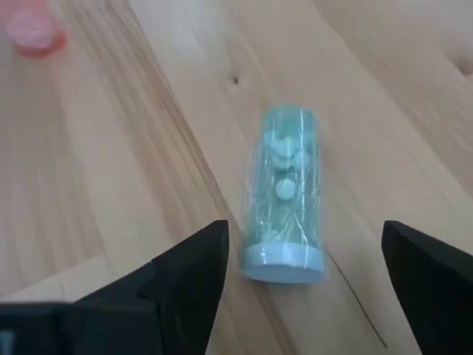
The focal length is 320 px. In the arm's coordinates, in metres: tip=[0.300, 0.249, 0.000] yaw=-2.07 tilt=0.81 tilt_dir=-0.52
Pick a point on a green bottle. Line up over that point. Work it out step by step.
Green bottle: at (284, 190)
Spot straight below the gripper: (313, 230)
Gap right in the picture ~ -0.010 m
Gap up in the picture ~ 0.010 m
Picture right, in the arm's axes = (cos(yaw), sin(yaw)) = (cos(-2.07), sin(-2.07)) = (-0.479, -0.878)
Picture up, in the arm's axes = (-sin(yaw), cos(yaw)) = (0.878, -0.479)
Move = gap right * picture right + gap up * picture up = -0.010 * (-0.479, -0.878) + 0.010 * (0.878, -0.479) = (0.014, 0.004) m
Goal = tip + move = (0.300, 0.249) + (0.014, 0.004) = (0.314, 0.253) m
Distance to move = sqrt(0.014**2 + 0.004**2) = 0.015 m
Lined up before moving (within 0.02 m)? 0.015 < 0.02, so yes
